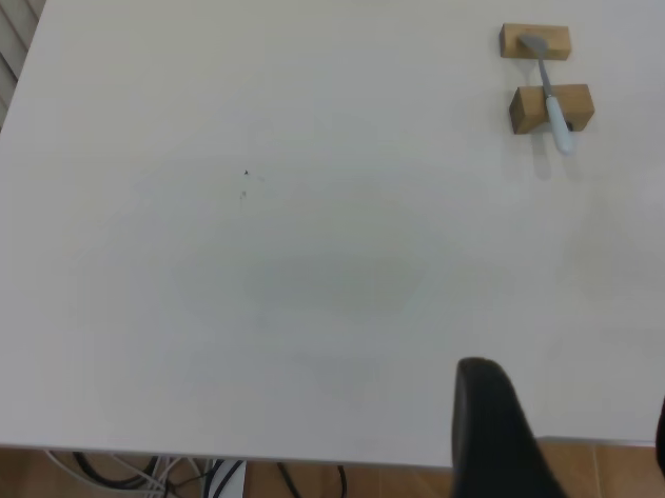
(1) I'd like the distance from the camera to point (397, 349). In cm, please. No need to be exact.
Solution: Somewhere near 49 cm.
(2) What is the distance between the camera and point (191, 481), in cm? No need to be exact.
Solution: Roughly 129 cm.
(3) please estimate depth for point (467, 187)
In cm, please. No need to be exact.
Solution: Approximately 55 cm.
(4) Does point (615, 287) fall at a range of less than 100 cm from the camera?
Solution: yep
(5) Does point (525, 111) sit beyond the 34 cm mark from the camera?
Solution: yep
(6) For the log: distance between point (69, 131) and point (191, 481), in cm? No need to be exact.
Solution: Just about 92 cm.
